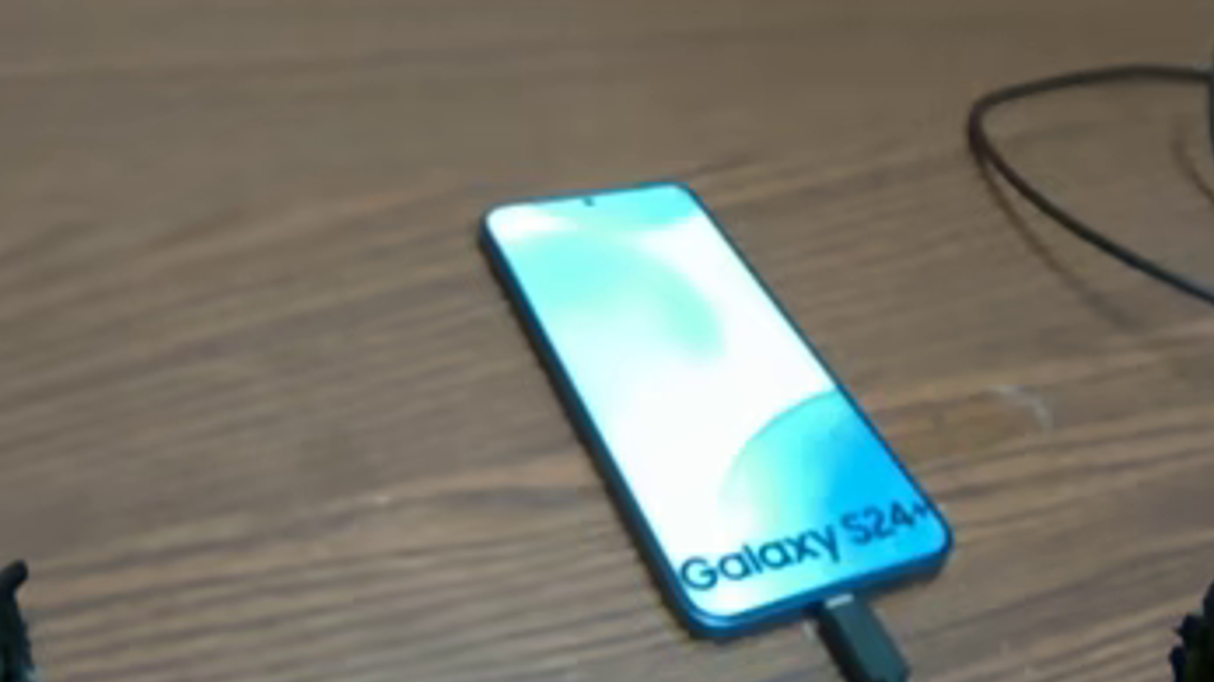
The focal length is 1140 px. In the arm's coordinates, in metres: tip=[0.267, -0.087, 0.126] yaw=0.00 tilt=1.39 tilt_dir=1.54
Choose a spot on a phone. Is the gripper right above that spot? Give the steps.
Phone: pixel (781, 515)
Going straight down, the gripper lands: below the picture
Gap right in the picture ~ 0.071 m
Gap up in the picture ~ 0.125 m
Picture right, in the arm's axes = (cos(yaw), sin(yaw)) = (cos(0.00), sin(0.00)) = (1.000, 0.000)
Picture up, in the arm's axes = (-sin(yaw), cos(yaw)) = (0.000, 1.000)
Move = gap right * picture right + gap up * picture up = 0.071 * (1.000, 0.000) + 0.125 * (0.000, 1.000) = (0.071, 0.125) m
New position = tip + move = (0.267, -0.087) + (0.071, 0.125) = (0.338, 0.038) m
Length of the move = sqrt(0.071**2 + 0.125**2) = 0.144 m
Lined up (within 0.02 m)? 0.144 >= 0.02, so no
